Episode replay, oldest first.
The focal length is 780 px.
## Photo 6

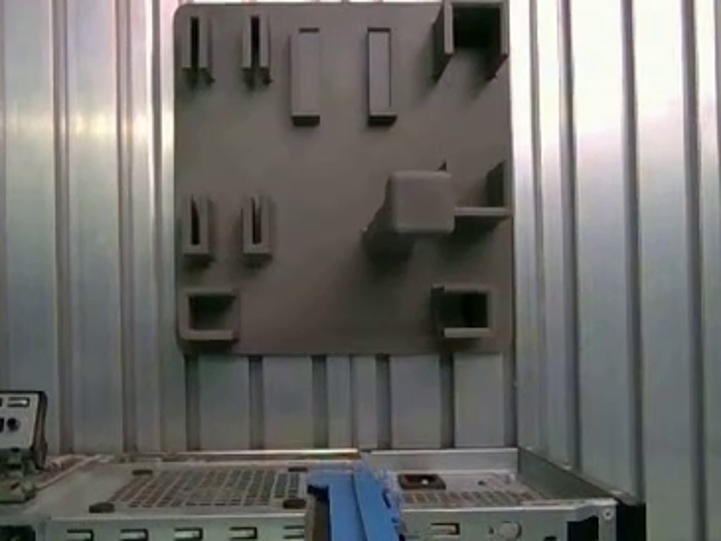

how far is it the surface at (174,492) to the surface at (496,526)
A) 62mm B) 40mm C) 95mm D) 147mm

D) 147mm

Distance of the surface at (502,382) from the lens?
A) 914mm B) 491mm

B) 491mm

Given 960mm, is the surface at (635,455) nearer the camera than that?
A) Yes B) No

A) Yes

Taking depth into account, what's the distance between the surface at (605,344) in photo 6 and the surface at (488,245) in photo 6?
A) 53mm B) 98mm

B) 98mm

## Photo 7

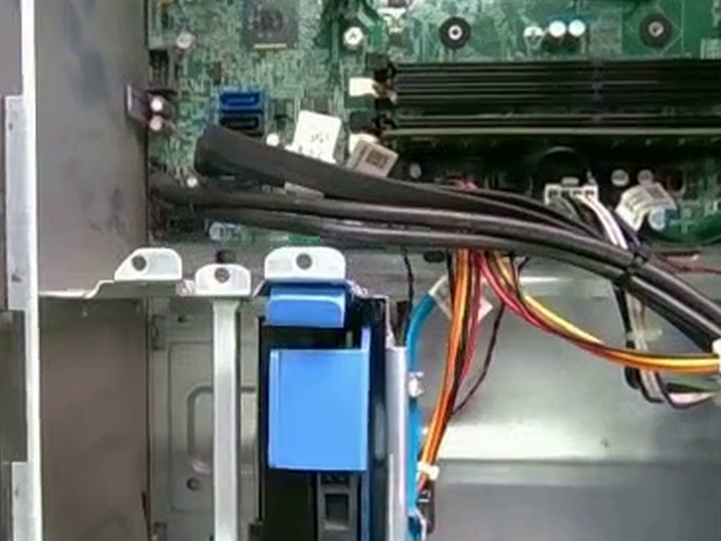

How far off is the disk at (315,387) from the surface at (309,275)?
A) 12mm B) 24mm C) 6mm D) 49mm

B) 24mm

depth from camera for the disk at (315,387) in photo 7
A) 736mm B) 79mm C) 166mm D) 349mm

C) 166mm

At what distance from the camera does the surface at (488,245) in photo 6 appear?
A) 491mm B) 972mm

A) 491mm

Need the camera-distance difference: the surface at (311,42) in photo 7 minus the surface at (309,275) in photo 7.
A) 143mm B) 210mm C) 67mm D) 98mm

A) 143mm

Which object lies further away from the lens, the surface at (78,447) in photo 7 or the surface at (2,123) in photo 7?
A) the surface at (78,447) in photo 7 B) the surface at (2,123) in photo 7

A) the surface at (78,447) in photo 7

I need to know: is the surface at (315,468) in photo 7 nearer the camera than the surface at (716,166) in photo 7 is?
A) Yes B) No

A) Yes

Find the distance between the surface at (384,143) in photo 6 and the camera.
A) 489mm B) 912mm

A) 489mm

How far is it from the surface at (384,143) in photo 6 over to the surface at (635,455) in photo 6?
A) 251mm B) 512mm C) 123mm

A) 251mm

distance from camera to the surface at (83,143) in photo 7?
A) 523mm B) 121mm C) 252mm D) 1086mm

C) 252mm

